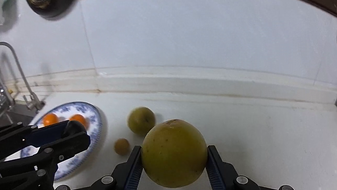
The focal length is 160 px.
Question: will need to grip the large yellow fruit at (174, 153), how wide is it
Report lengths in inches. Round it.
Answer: Around 2 inches, I'd say.

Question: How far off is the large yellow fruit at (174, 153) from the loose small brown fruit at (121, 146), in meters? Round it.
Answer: Straight line: 0.17 meters.

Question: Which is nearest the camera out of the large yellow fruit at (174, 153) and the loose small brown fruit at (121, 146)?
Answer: That would be the large yellow fruit.

